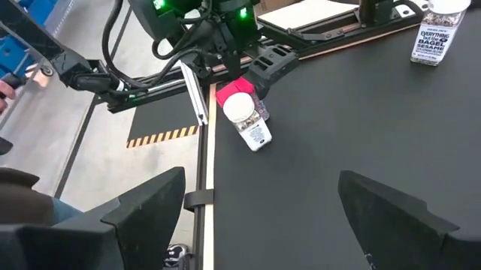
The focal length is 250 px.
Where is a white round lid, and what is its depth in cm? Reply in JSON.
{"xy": [239, 107], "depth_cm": 35.4}
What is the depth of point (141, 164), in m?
1.679
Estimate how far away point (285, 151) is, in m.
0.409
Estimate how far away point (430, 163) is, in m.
0.325
